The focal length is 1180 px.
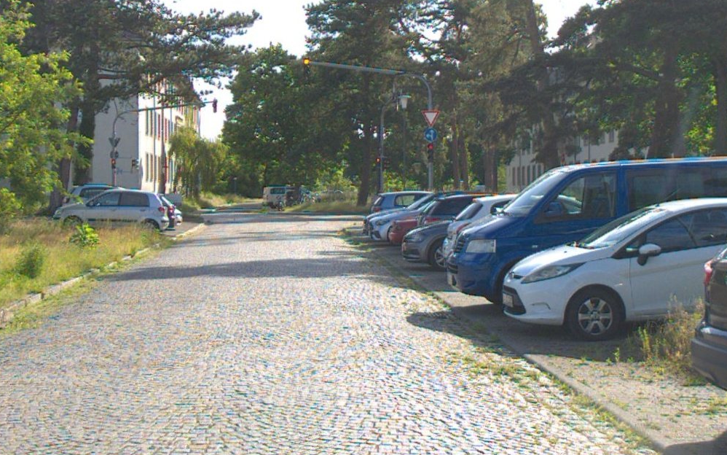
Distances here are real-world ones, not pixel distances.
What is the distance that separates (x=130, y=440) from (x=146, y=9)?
53.8 meters

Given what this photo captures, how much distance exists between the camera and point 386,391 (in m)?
9.10

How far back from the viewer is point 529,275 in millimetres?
13534

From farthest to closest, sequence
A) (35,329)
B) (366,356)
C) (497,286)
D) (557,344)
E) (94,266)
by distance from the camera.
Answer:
(94,266)
(497,286)
(35,329)
(557,344)
(366,356)

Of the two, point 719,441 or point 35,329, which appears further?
point 35,329

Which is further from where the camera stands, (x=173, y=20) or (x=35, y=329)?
(x=173, y=20)

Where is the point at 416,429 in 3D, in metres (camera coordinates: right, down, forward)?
(0.34, 1.23, 7.63)

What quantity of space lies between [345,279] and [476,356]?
942 cm

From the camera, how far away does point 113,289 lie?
758 inches

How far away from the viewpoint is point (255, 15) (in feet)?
195

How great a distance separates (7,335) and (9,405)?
5142 mm

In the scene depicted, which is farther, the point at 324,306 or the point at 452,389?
the point at 324,306

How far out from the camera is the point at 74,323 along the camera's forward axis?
14.3m

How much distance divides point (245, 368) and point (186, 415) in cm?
222

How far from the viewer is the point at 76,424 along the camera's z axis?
7.84 metres

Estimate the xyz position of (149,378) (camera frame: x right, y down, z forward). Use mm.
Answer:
(-1780, 1197, 9739)

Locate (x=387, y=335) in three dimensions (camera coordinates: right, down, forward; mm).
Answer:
(266, 1128, 12914)

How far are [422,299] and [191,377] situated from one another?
879 cm

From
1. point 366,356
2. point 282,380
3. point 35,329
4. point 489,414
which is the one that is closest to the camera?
point 489,414

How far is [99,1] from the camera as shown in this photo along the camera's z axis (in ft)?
180

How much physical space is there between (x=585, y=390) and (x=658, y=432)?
1.59m

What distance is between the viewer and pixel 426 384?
9664mm

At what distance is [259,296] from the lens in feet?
56.3
